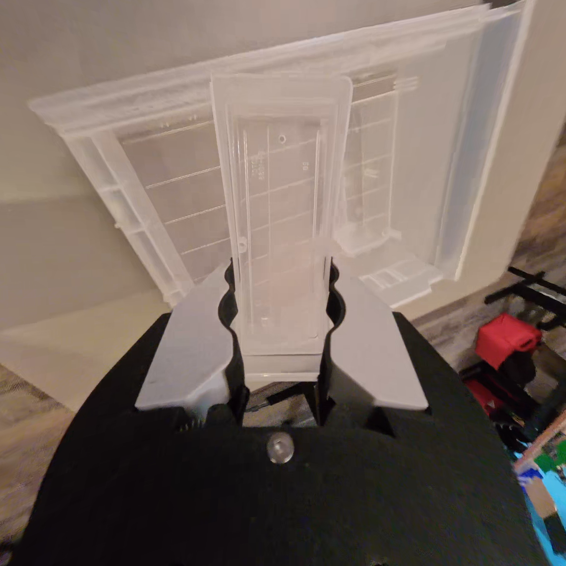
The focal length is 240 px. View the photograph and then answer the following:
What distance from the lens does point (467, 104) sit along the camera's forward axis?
18.9 cm

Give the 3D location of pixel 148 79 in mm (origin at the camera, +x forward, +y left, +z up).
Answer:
(179, 101, 153)

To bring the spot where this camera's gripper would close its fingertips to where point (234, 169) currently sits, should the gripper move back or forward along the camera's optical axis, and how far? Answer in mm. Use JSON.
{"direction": "back", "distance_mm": 43}

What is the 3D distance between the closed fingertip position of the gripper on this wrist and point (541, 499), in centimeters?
356.9

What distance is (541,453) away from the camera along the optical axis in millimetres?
1942

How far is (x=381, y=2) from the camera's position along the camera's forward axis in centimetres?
20.0

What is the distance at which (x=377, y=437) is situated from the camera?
0.051m

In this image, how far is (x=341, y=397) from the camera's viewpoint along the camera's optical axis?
71mm

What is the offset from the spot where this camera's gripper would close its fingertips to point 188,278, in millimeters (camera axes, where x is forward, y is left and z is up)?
(106, 104, -10)

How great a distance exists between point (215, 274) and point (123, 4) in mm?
200

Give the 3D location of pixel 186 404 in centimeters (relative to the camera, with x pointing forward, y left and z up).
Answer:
(6.1, 2.5, -3.1)

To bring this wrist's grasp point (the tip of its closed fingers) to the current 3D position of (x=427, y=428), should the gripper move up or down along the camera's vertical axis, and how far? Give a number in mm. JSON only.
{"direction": "down", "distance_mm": 50}

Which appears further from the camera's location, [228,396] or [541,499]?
[541,499]

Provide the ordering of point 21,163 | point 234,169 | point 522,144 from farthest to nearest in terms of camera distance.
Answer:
point 522,144 → point 21,163 → point 234,169

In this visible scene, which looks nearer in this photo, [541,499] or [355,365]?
[355,365]

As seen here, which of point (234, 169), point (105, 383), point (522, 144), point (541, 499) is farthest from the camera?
point (541, 499)

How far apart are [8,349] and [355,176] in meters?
0.415

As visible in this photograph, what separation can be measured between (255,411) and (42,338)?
1.641 metres

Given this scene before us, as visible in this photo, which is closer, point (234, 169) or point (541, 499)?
point (234, 169)

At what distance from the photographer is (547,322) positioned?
236.0 cm

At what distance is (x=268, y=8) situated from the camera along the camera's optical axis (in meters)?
0.181

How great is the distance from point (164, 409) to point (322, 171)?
0.364 feet

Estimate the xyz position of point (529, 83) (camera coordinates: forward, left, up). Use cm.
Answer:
(28.1, -29.1, 23.6)

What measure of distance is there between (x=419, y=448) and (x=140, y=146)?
25.6 centimetres

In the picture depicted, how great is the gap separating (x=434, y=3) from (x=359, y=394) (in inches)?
13.27

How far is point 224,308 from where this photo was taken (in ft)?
0.318

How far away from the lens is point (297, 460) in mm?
48
